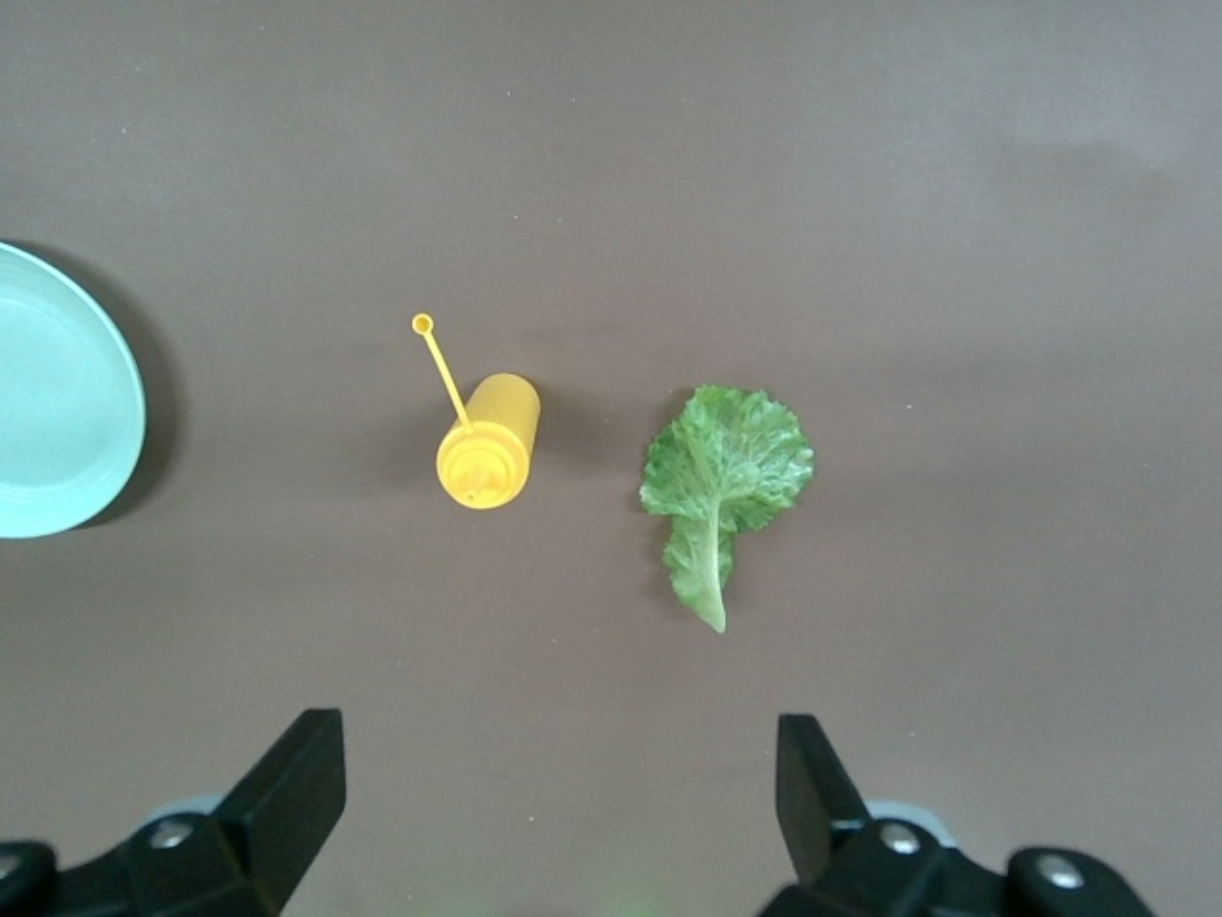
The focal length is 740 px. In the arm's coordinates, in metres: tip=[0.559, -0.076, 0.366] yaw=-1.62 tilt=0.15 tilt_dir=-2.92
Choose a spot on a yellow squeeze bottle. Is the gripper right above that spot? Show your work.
Yellow squeeze bottle: pixel (485, 449)
Where the gripper would land: (573, 411)
Error right in the picture ≈ -0.043 m
Error up in the picture ≈ 0.011 m, ignoring height (the point only appears below the landing spot because of the viewpoint)
Picture right, in the arm's axes = (cos(yaw), sin(yaw)) = (cos(-1.62), sin(-1.62)) = (-0.049, -0.999)
Picture up, in the arm's axes = (-sin(yaw), cos(yaw)) = (0.999, -0.049)
Move = error right · picture right + error up · picture up = -0.043 · (-0.049, -0.999) + 0.011 · (0.999, -0.049) = (0.013, 0.042) m
Target = tip + move = (0.559, -0.076) + (0.013, 0.042) = (0.572, -0.034) m
Distance to move = √(0.013² + 0.042²) = 0.044 m
Lined up (within 0.02 m)? 0.044 ≥ 0.02, so no
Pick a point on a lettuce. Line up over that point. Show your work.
Lettuce: pixel (732, 463)
Where the gripper would land: (573, 411)
Error right in the picture ≈ 0.109 m
Error up in the picture ≈ -0.036 m
Picture right, in the arm's axes = (cos(yaw), sin(yaw)) = (cos(-1.62), sin(-1.62)) = (-0.049, -0.999)
Picture up, in the arm's axes = (-sin(yaw), cos(yaw)) = (0.999, -0.049)
Move = error right · picture right + error up · picture up = 0.109 · (-0.049, -0.999) + (-0.036) · (0.999, -0.049) = (-0.041, -0.107) m
Target = tip + move = (0.559, -0.076) + (-0.041, -0.107) = (0.518, -0.183) m
Distance to move = √((-0.041)² + (-0.107)²) = 0.115 m
Lined up before the move (within 0.02 m)? 0.115 ≥ 0.02, so no
